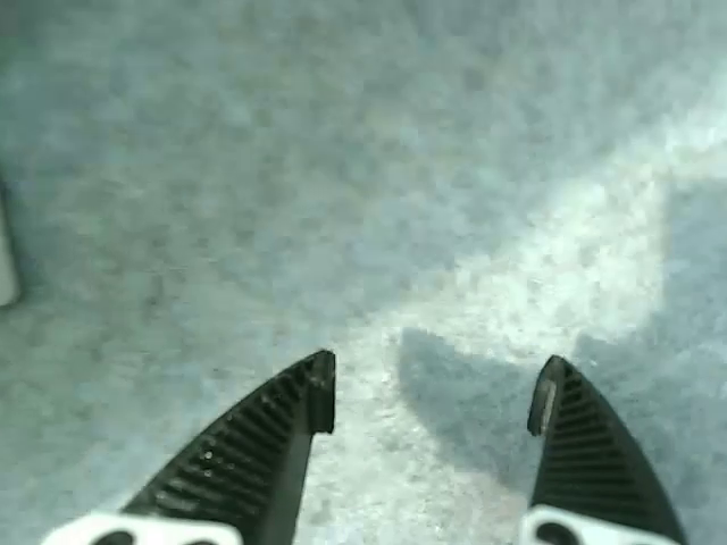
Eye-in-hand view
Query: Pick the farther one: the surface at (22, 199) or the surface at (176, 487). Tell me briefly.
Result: The surface at (22, 199), I'd say.
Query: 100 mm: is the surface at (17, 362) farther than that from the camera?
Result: yes
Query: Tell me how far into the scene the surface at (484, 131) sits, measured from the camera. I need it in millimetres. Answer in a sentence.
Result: The camera is 145 mm from the surface at (484, 131).
